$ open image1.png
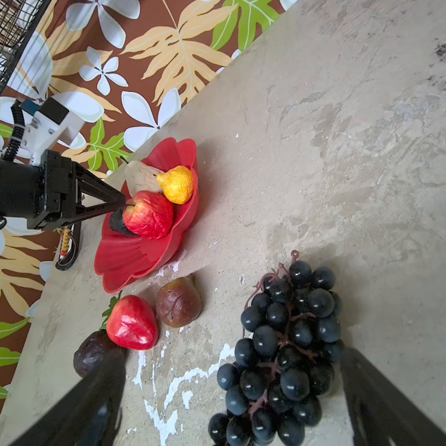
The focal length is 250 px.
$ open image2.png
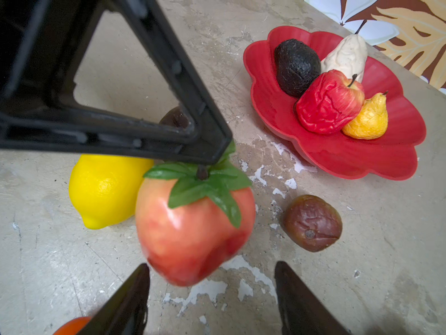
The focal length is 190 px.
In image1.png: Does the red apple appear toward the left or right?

Left

